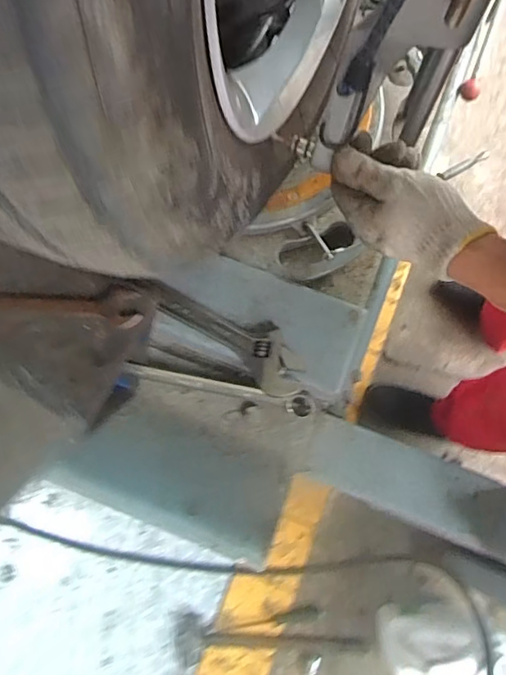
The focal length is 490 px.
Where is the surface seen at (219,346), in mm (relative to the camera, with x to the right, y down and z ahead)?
(-37, 11, 533)

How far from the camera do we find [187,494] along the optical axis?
0.488 meters

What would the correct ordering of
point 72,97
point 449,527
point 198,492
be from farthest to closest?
point 449,527 > point 198,492 > point 72,97

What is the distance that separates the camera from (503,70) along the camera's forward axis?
4.746 feet

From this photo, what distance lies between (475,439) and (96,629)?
0.952 metres

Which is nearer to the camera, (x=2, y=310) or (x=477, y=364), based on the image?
(x=2, y=310)

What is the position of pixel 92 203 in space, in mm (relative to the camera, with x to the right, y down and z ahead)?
(-73, -61, 231)

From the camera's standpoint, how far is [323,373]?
50.9 centimetres

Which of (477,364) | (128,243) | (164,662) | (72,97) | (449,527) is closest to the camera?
(72,97)

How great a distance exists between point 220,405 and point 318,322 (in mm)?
147

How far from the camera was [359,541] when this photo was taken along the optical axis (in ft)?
3.887

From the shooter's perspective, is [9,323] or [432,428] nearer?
[9,323]

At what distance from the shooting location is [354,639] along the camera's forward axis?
1140 millimetres

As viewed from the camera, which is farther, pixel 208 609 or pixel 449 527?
pixel 208 609

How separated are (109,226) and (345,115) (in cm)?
25.6

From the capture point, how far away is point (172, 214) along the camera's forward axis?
278 millimetres

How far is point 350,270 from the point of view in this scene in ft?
1.987

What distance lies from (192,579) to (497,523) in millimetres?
826

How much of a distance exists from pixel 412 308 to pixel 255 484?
908mm

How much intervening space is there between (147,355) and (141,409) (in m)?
0.061

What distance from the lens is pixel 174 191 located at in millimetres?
263

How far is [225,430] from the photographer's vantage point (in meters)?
0.550

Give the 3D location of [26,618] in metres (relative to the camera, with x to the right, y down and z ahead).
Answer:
(-0.531, 0.661, 1.149)
